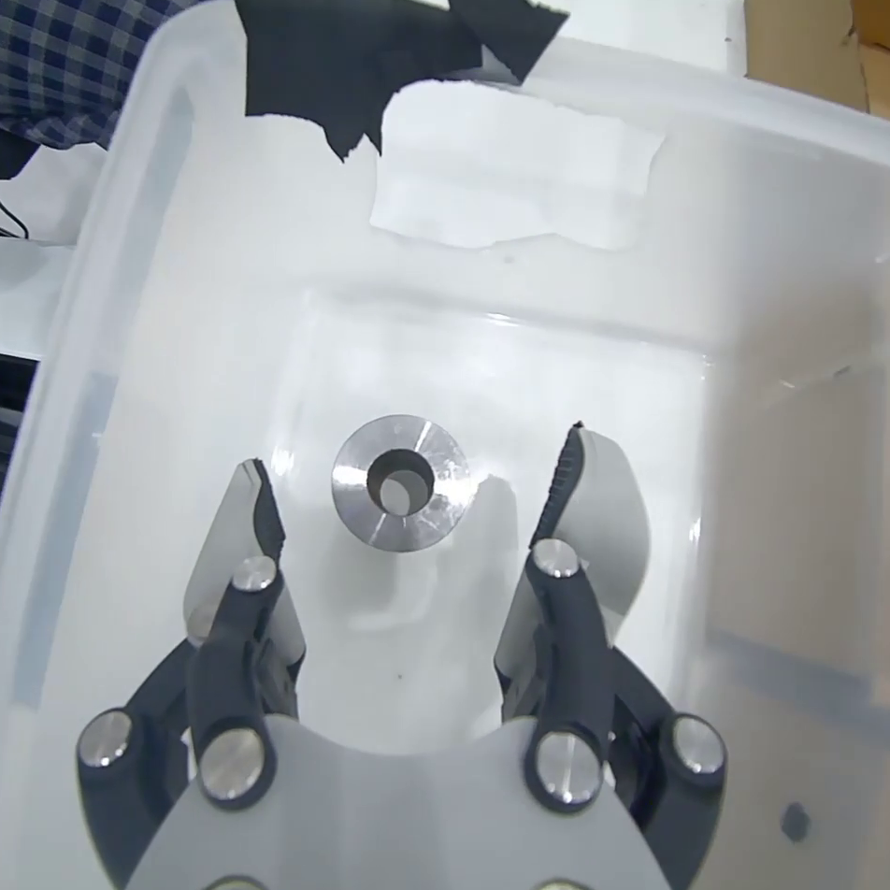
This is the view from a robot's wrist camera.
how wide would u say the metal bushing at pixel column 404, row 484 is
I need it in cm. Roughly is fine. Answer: 4 centimetres
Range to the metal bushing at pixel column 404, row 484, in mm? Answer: 128 millimetres
